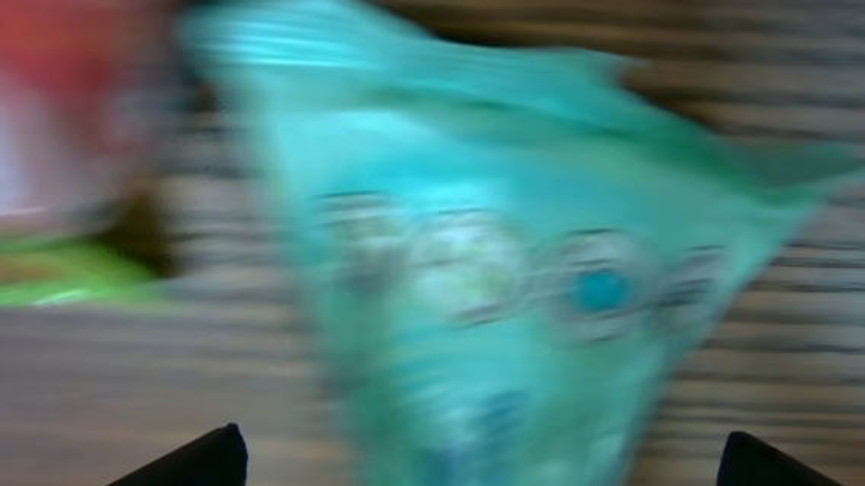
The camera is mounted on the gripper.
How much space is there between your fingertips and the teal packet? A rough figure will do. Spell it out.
Five centimetres
